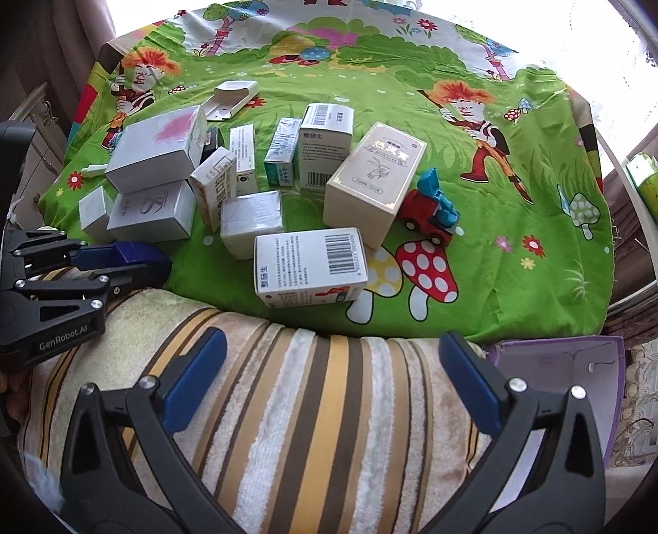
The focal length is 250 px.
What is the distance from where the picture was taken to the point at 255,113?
0.283 meters

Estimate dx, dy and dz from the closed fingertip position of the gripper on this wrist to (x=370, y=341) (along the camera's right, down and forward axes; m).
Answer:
(0.022, 0.016, 0.018)

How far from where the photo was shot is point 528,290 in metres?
0.186

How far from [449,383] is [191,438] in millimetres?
128

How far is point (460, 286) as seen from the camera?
0.637 feet

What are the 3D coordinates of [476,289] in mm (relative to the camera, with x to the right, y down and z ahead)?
(123, 30, 192)

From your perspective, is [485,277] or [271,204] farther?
[485,277]

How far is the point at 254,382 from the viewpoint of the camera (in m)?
0.099

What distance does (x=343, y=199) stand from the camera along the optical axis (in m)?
0.172

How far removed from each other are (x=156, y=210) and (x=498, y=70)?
61.8 cm

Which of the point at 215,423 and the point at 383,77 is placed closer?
the point at 215,423

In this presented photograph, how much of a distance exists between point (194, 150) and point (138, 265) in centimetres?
10.2

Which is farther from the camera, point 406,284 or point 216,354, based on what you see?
point 406,284

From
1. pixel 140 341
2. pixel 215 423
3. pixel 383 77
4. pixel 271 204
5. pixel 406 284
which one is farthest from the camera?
pixel 383 77

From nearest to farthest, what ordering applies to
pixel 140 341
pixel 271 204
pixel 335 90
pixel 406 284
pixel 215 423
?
pixel 215 423 → pixel 140 341 → pixel 271 204 → pixel 406 284 → pixel 335 90

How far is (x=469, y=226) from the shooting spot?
22.2cm

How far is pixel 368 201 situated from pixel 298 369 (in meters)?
0.110

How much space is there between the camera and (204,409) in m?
0.082

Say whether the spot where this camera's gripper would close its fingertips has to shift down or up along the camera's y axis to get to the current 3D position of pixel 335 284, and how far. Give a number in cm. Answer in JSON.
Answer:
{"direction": "up", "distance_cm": 1.9}

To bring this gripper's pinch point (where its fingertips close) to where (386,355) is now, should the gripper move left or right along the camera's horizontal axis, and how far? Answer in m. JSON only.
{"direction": "right", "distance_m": 0.029}

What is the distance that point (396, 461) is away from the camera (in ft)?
0.256

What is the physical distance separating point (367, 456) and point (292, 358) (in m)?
0.061

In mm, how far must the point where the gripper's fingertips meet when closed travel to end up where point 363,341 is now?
28

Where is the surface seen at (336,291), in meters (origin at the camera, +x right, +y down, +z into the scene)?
(0.002, 0.022, 0.158)

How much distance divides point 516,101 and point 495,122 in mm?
67

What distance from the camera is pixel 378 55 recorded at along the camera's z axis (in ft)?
1.197

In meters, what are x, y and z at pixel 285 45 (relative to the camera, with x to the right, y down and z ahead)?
(-0.095, -0.419, 0.368)
